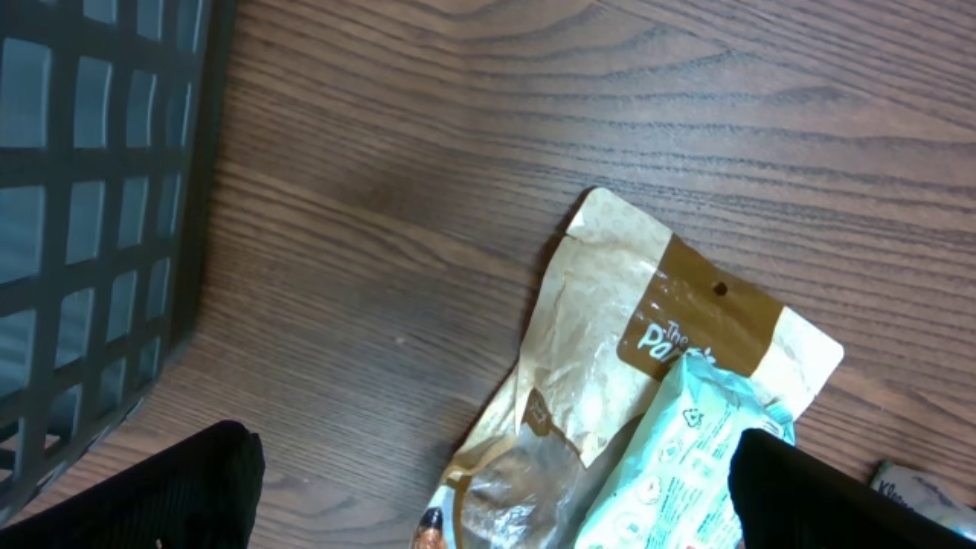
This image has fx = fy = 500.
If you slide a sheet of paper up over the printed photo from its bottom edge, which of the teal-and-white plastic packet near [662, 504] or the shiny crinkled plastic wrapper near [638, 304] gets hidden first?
the teal-and-white plastic packet
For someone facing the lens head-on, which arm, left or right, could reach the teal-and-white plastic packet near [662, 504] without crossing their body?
left
